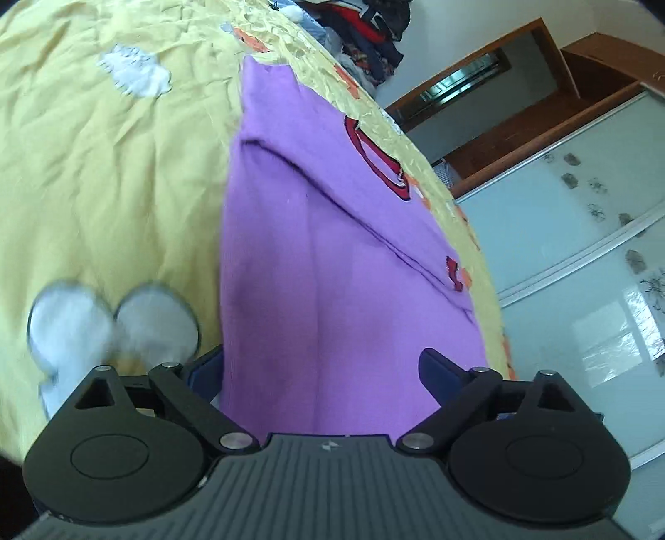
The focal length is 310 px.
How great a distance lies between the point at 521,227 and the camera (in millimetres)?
1243

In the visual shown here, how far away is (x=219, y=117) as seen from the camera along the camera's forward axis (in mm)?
214

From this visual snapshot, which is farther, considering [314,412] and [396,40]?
[396,40]

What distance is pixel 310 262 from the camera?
20.9 centimetres

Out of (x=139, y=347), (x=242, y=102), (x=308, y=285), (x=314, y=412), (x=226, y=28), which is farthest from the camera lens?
(x=226, y=28)

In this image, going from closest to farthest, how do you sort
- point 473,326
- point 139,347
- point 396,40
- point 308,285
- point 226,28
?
point 139,347 → point 308,285 → point 226,28 → point 473,326 → point 396,40

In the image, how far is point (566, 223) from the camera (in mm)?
1048

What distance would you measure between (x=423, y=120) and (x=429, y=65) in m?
1.888

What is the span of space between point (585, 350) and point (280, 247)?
107.1cm

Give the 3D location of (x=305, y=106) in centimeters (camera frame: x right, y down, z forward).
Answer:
(-2.7, -20.5, 32.9)

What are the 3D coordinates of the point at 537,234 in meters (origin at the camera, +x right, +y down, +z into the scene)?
(0.941, -0.198, 1.153)

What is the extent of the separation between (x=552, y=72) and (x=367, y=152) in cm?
314.1

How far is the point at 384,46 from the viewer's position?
1.678 m

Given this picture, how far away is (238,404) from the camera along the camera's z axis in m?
0.128

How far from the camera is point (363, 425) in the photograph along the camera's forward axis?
7.29 inches

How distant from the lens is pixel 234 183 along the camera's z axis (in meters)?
0.187

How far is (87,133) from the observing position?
11.4 cm

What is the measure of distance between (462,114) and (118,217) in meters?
4.452

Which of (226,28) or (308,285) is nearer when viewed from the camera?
(308,285)

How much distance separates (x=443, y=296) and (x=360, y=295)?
0.230m

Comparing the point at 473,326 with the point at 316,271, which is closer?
the point at 316,271

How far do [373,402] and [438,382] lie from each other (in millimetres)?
98

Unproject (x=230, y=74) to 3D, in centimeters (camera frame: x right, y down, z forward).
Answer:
(-9.7, -20.2, 24.6)
